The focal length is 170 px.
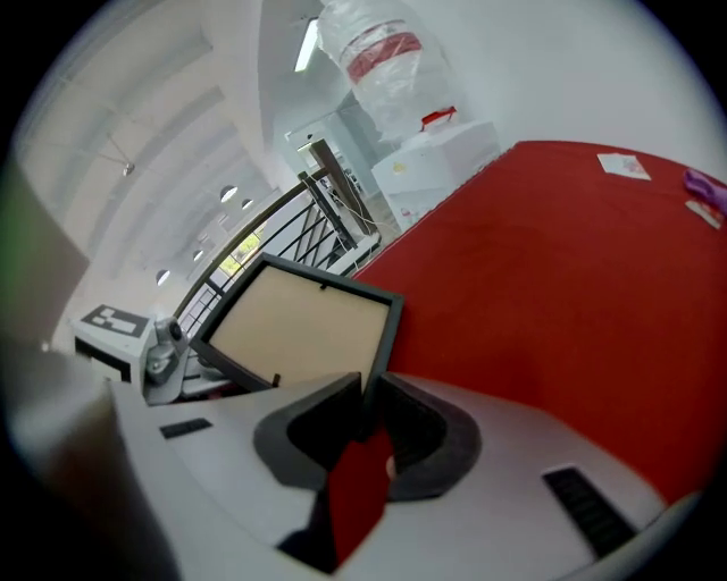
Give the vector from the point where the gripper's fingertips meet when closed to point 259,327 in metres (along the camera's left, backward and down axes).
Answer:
(0.080, -0.018, -0.022)

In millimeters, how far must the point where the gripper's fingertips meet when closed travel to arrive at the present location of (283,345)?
60

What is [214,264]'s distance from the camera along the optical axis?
133.2 cm

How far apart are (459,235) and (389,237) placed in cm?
199.8

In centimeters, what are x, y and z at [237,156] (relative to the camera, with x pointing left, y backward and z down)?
(339.6, -318.1, -349.8)

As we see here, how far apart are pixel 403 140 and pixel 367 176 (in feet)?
15.824

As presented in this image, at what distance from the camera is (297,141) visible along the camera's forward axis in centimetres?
318.7

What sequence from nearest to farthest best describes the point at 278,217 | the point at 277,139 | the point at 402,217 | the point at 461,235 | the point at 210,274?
the point at 461,235 → the point at 402,217 → the point at 210,274 → the point at 278,217 → the point at 277,139

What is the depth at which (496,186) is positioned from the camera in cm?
20.8

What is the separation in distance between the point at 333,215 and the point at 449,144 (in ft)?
5.540

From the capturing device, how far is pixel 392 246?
23.5 cm

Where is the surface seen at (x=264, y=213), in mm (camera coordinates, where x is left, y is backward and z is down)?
(970, -1398, -707)

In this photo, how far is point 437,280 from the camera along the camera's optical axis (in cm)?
15.3

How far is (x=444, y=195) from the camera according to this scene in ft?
1.172

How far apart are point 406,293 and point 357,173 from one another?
17.039 ft

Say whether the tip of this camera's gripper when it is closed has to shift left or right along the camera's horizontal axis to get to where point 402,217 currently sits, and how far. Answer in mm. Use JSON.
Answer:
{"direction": "right", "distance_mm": 130}

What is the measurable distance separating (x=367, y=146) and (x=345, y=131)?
85.9 cm

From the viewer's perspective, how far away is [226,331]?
0.391ft

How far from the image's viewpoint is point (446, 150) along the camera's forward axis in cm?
27.1

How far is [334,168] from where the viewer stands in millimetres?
1557

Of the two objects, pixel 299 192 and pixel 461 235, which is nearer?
pixel 461 235

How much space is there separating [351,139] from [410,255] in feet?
17.445

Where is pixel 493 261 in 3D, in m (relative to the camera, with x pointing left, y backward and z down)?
(-0.113, -0.132, -0.024)

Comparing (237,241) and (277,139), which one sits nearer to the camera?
(237,241)

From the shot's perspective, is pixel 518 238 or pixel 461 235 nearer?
pixel 518 238

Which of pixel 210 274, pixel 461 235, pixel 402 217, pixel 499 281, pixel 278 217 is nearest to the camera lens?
pixel 499 281
